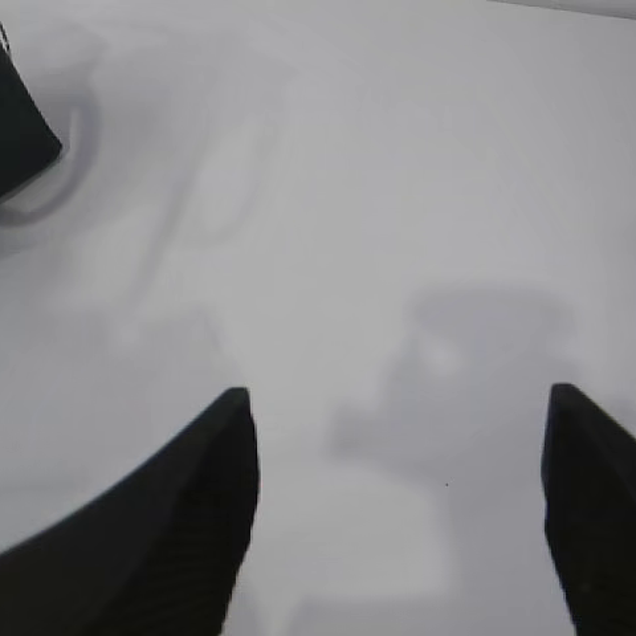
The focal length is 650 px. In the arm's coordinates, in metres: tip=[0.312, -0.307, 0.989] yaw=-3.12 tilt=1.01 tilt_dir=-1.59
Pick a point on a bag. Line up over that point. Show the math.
Bag: pixel (5, 126)
Spot straight below the gripper: (357, 611)
Error right in the image ~ -0.233 m
Error up in the image ~ 0.282 m
Image right, in the arm's axes = (cos(yaw), sin(yaw)) = (cos(-3.12), sin(-3.12)) = (-1.000, -0.022)
Image up, in the arm's axes = (-sin(yaw), cos(yaw)) = (0.022, -1.000)
Move = error right * image right + error up * image up = -0.233 * (-1.000, -0.022) + 0.282 * (0.022, -1.000) = (0.239, -0.277) m
New position = tip + move = (0.312, -0.307) + (0.239, -0.277) = (0.551, -0.584) m
Distance to move = sqrt(0.239**2 + (-0.277)**2) = 0.366 m
Lined up before moving (within 0.02 m)? 0.366 >= 0.02, so no
